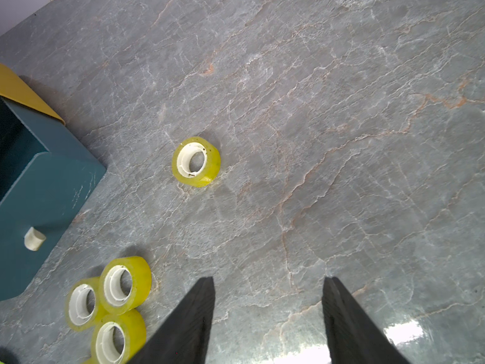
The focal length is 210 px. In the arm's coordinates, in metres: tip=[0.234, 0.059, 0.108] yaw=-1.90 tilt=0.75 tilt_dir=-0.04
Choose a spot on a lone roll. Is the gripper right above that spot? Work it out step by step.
Lone roll: at (214, 170)
Going straight down, the gripper lands at: (295, 261)
Offset right in the picture ≈ -0.081 m
Offset up in the picture ≈ 0.082 m
Picture right, in the arm's axes = (cos(yaw), sin(yaw)) = (cos(-1.90), sin(-1.90)) = (-0.323, -0.946)
Picture up, in the arm's axes = (-sin(yaw), cos(yaw)) = (0.946, -0.323)
Move = offset right × picture right + offset up × picture up = -0.081 × (-0.323, -0.946) + 0.082 × (0.946, -0.323) = (0.104, 0.050) m
Target = tip + move = (0.234, 0.059) + (0.104, 0.050) = (0.338, 0.109) m
Length of the move = √(0.104² + 0.050²) = 0.115 m
Lined up (within 0.02 m)? 0.115 ≥ 0.02, so no
